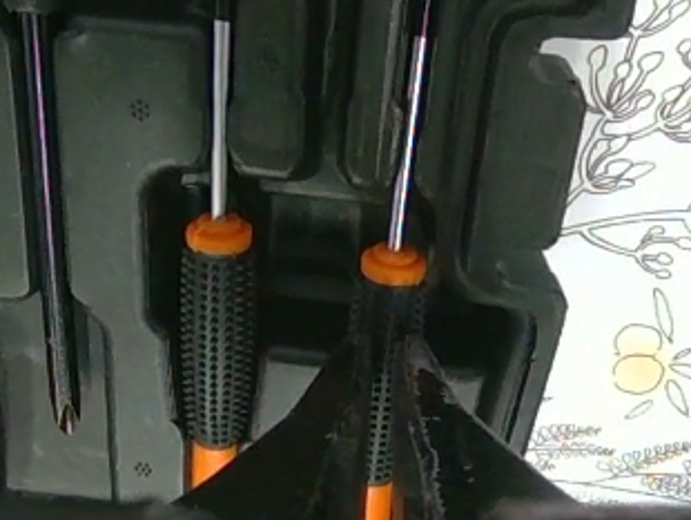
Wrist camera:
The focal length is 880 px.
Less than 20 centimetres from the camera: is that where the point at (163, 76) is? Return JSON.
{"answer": true}
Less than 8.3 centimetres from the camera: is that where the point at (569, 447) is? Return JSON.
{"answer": false}
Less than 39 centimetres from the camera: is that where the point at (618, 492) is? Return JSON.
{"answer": true}
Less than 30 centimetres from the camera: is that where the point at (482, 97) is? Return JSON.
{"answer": true}
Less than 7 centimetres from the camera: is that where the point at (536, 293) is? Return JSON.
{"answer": false}
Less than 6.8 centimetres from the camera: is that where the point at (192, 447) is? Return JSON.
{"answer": false}
